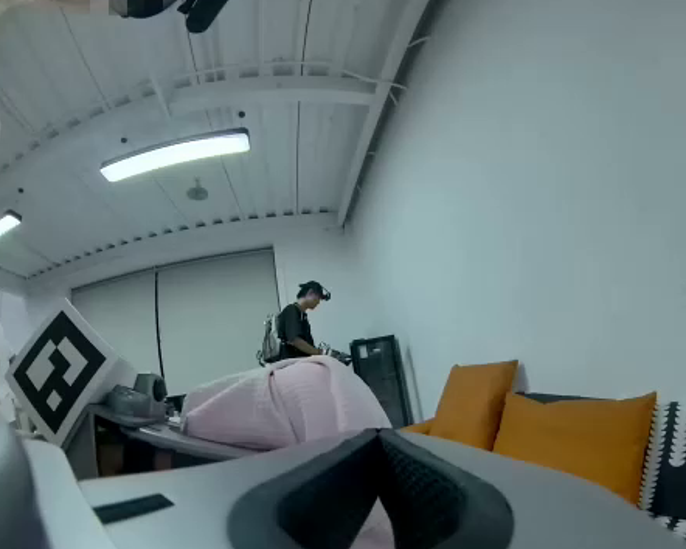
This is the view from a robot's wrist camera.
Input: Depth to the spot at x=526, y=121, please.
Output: About 69.1 centimeters from the camera.
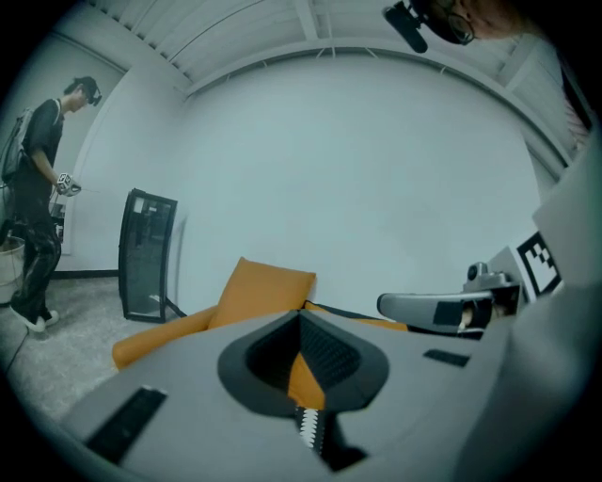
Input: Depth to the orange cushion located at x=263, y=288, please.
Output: About 54.9 centimeters from the camera.
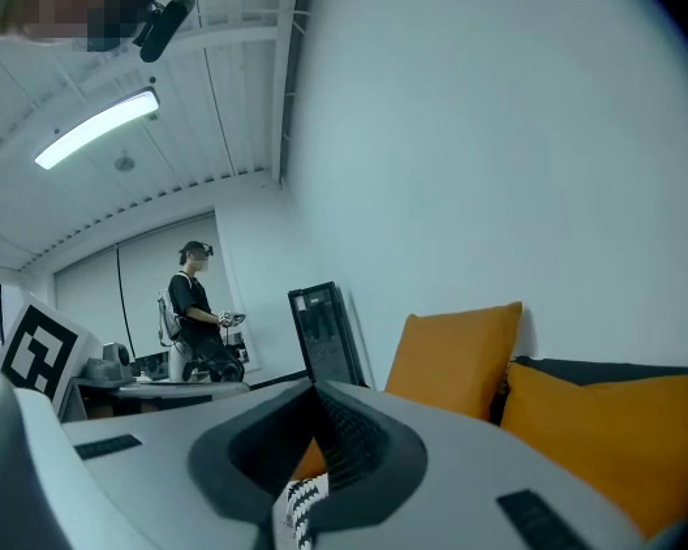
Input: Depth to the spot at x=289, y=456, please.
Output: About 7.0 centimeters from the camera.
